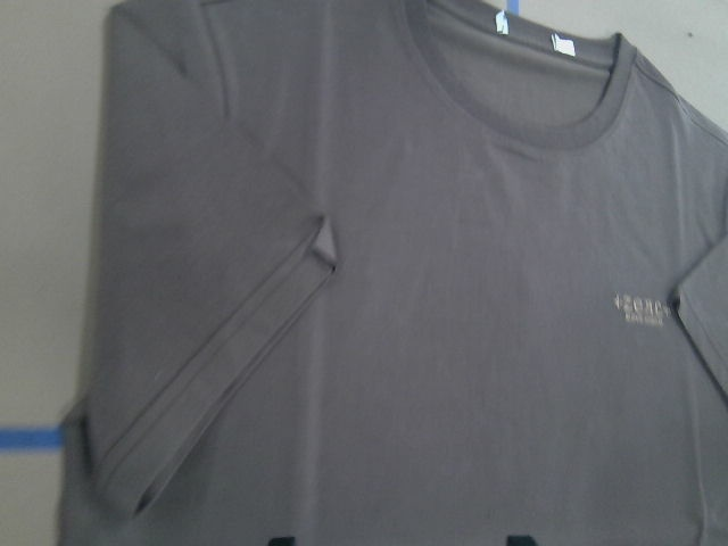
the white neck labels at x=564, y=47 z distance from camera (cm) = 39
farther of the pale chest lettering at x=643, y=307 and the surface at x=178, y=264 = pale chest lettering at x=643, y=307
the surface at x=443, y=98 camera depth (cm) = 34
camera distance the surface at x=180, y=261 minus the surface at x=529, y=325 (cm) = -7
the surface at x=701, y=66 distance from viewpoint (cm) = 45
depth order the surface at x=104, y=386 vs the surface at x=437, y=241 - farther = surface at x=437, y=241
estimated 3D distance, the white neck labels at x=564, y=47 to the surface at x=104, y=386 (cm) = 37
